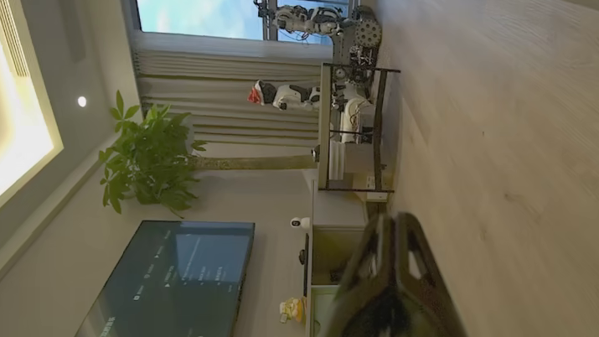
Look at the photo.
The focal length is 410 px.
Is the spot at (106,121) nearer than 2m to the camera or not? No
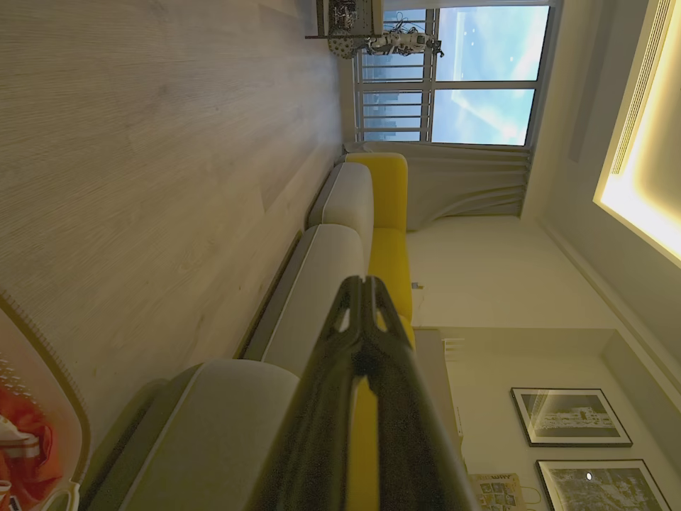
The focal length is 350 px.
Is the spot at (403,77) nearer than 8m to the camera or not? Yes
